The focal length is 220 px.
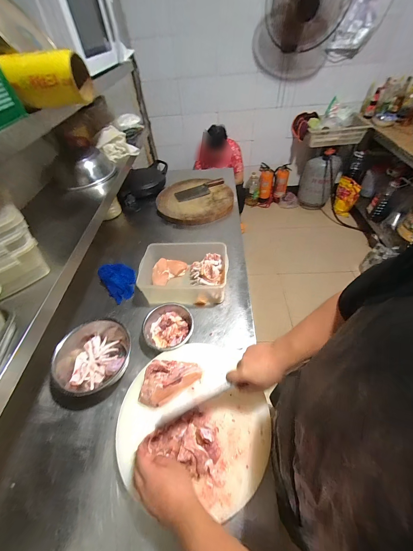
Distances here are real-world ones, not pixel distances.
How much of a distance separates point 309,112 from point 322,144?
12.67 inches

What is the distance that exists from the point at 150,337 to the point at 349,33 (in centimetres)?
223.6

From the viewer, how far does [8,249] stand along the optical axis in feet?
1.499

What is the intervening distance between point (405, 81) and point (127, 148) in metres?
2.061

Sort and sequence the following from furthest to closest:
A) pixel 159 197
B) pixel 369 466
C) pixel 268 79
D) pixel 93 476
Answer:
pixel 268 79
pixel 159 197
pixel 93 476
pixel 369 466

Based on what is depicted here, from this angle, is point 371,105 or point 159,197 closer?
point 159,197

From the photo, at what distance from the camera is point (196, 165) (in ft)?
6.979

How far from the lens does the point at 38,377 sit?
0.699m

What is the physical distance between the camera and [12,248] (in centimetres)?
46.3

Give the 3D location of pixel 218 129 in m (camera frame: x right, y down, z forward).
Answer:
(0.105, -1.246, 1.919)

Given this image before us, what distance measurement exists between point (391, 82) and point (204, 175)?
1603 millimetres

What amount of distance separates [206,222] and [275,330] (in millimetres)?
1177

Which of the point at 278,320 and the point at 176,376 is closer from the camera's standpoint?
the point at 176,376

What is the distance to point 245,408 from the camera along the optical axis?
0.557 meters

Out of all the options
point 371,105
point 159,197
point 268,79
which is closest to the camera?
point 159,197

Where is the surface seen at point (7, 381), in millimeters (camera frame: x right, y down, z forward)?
(-563, 299, 633)

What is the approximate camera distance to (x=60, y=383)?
601mm

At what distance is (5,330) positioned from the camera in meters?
0.422

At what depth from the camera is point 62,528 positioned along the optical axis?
0.478 metres

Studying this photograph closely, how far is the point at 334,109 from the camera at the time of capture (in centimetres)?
188.3

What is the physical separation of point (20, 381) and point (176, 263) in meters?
0.614

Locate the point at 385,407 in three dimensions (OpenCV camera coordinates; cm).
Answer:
(15.6, 11.5, 19.6)

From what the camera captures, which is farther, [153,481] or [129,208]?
[129,208]
